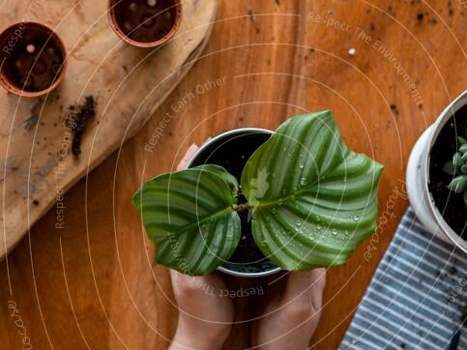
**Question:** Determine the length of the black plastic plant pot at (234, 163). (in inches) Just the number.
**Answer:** 4.7

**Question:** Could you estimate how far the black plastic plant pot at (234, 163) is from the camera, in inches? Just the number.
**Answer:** 35.3

